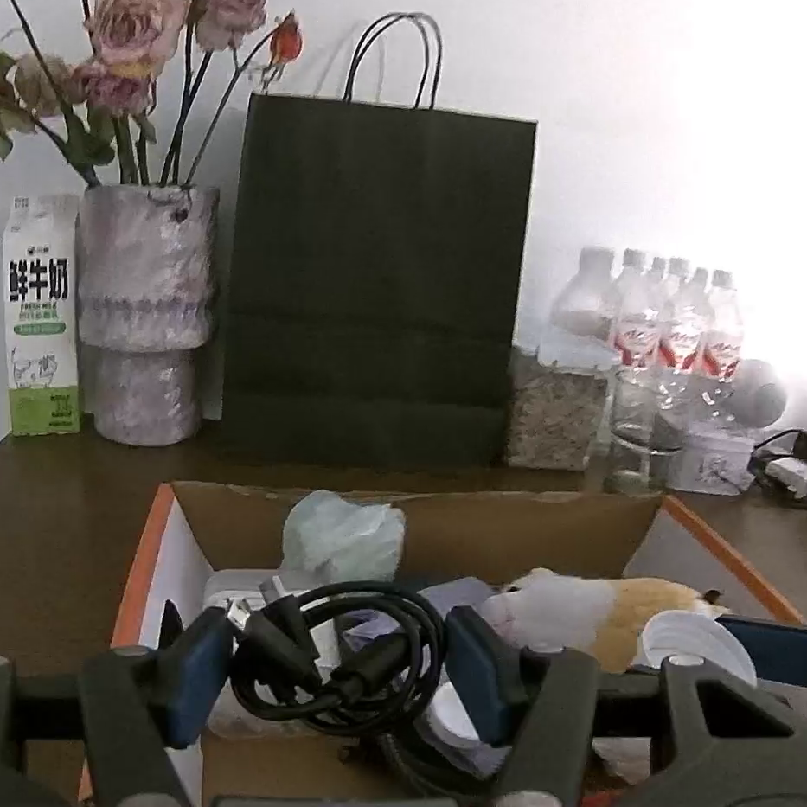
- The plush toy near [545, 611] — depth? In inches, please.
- Maybe 11.4 in.
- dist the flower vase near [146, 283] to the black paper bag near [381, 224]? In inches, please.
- Around 8.2 in.
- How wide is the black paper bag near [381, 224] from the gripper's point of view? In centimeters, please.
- 25.1 cm wide.
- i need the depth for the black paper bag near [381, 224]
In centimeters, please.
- It's about 52.6 cm away.
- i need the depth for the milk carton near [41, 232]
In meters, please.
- Roughly 0.531 m.
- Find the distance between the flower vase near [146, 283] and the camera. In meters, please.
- It's about 0.527 m away.
